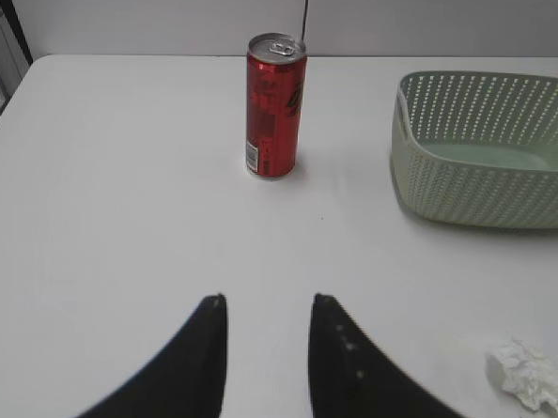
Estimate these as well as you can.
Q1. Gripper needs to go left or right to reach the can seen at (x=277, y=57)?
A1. Right

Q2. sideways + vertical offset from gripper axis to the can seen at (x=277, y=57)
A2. Right: 0.012 m / up: 0.053 m

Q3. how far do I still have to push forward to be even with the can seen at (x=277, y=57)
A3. 0.338 m

